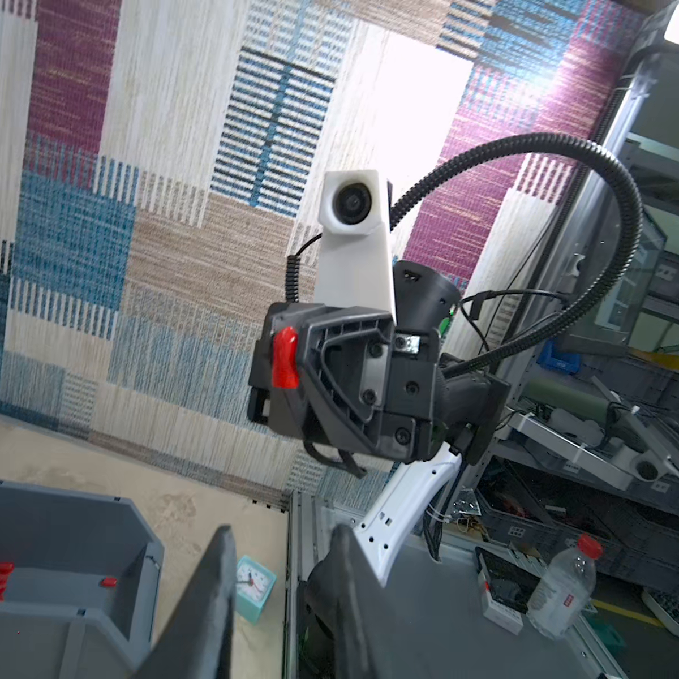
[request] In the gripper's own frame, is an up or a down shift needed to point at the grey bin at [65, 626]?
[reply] down
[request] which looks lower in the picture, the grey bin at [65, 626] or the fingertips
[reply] the grey bin at [65, 626]
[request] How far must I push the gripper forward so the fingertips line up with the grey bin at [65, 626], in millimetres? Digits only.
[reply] 140
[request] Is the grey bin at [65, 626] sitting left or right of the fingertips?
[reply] left
